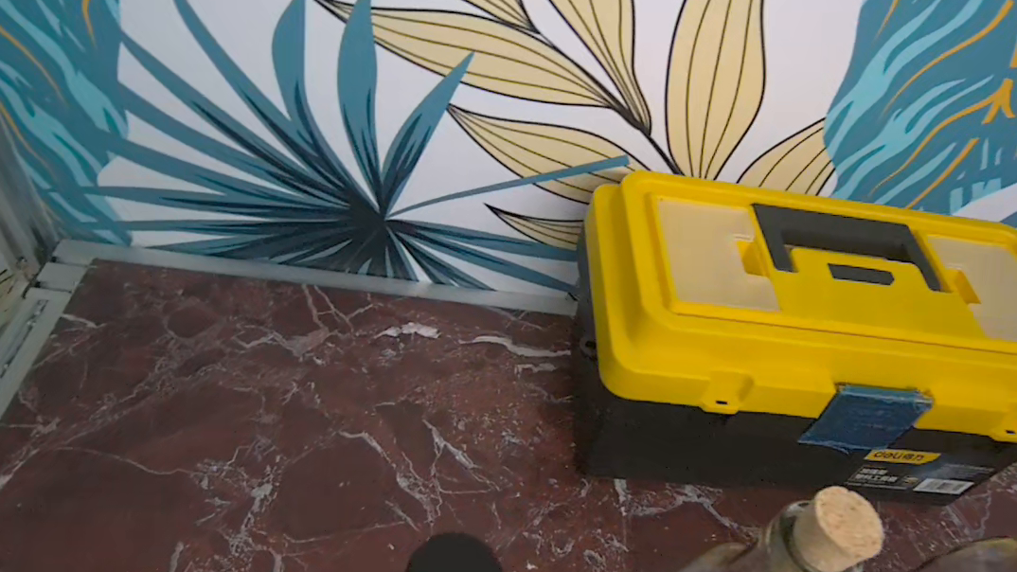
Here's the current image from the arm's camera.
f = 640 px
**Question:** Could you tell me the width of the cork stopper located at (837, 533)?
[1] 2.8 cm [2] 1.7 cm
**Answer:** [1]

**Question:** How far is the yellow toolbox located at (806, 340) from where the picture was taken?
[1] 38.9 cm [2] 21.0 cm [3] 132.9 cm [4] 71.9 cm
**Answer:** [1]

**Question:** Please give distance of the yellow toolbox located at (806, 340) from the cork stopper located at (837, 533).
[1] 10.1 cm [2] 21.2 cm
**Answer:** [2]

